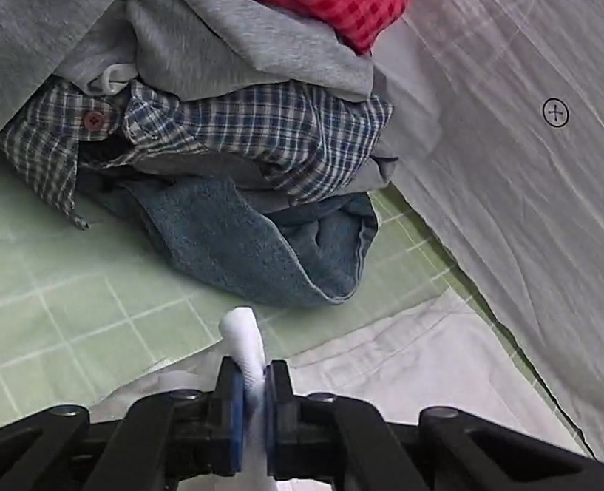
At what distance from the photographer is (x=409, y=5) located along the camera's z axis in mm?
534

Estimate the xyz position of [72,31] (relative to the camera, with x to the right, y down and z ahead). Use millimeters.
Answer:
(-126, -120, 273)

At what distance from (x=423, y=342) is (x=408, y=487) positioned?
411mm

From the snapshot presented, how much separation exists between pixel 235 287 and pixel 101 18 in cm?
20.3

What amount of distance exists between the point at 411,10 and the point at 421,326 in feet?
1.057

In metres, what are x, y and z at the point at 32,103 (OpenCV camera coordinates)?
(-0.163, -0.087, 0.301)

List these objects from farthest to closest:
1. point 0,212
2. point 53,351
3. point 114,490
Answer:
point 0,212 > point 53,351 > point 114,490

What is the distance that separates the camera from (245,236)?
0.361 m

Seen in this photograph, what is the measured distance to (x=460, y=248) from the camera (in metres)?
0.586

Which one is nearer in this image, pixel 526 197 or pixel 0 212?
pixel 0 212

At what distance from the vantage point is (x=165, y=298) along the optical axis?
1.192 ft

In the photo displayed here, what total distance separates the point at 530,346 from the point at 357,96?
1.119ft

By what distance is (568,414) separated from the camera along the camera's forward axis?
527mm

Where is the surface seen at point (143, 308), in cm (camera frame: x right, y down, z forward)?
(-10.3, 4.2, 34.9)

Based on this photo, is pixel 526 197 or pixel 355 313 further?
pixel 526 197

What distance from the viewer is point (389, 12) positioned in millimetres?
368

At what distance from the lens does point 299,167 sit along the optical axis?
1.228 ft

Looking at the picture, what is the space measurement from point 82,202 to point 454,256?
0.382 meters

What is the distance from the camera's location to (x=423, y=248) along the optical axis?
576 mm

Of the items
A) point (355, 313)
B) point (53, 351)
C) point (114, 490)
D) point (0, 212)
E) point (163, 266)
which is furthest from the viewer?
point (355, 313)

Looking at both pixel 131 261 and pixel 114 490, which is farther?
pixel 131 261

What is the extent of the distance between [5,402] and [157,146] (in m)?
0.174

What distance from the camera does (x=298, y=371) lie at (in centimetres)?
37.8
